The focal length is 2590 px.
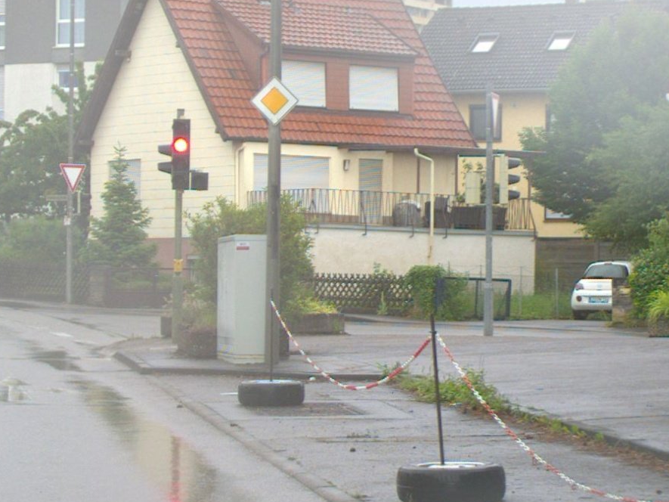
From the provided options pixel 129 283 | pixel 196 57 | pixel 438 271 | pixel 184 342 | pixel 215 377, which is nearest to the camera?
pixel 215 377

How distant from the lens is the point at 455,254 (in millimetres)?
66554

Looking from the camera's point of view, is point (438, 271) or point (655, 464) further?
point (438, 271)

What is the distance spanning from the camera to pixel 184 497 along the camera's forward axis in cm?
1549

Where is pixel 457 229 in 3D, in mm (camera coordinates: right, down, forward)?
(3155, -544, 66559)

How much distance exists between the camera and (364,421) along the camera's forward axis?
21416 mm

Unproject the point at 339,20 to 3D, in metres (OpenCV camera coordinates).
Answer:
(0.13, -6.22, 70.27)

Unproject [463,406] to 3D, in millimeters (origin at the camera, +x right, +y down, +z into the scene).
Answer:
(1155, 1389, 23372)

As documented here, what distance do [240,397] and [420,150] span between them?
1804 inches

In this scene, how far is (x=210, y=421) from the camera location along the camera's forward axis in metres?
21.9

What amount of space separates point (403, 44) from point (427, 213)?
4609 millimetres

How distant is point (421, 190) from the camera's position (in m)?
70.0

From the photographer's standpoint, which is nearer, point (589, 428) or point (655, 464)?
point (655, 464)

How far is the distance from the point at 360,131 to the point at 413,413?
152ft

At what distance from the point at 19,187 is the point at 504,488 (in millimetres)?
61747

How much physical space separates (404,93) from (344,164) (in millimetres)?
3263

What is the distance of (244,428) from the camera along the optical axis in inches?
824

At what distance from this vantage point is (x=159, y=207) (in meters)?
66.2

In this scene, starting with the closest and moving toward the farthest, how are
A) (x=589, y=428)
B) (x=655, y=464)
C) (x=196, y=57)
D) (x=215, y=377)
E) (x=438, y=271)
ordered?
(x=655, y=464) → (x=589, y=428) → (x=215, y=377) → (x=438, y=271) → (x=196, y=57)

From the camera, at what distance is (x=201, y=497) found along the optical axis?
615 inches

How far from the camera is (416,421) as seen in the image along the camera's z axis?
2142 cm

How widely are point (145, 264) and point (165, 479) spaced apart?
48.9m

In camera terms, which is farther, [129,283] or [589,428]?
[129,283]
